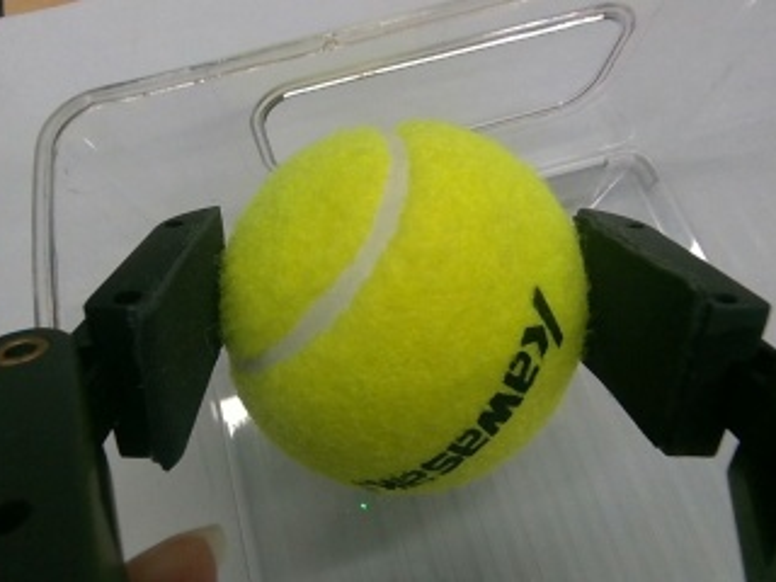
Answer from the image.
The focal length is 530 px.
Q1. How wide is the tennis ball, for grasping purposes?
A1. roughly 6.5 cm

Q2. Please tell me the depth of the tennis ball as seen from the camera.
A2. roughly 7.7 cm

